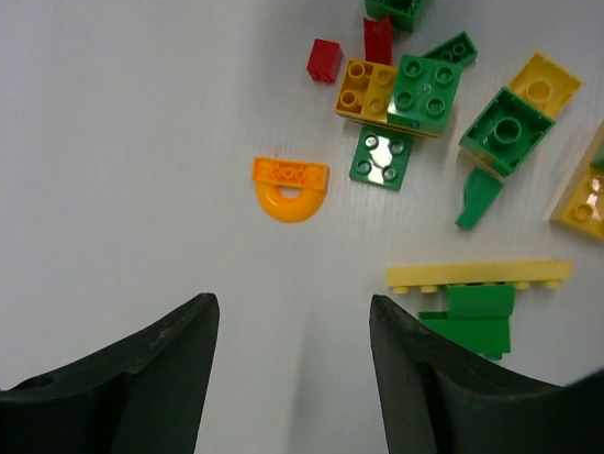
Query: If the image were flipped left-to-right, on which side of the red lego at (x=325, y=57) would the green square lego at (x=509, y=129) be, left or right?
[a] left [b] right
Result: a
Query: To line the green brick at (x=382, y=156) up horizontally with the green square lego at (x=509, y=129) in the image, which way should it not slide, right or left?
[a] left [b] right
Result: a
